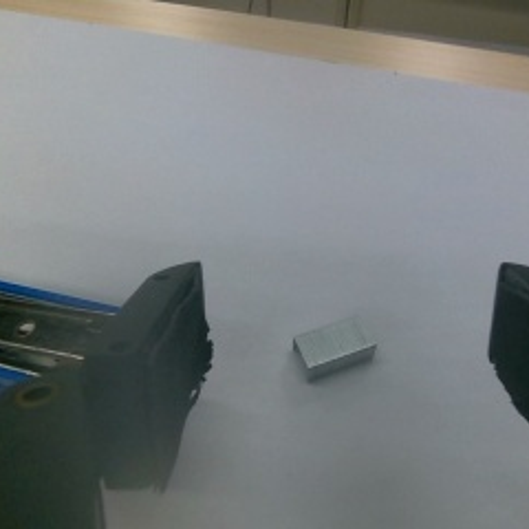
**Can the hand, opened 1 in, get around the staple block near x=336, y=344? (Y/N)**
Y

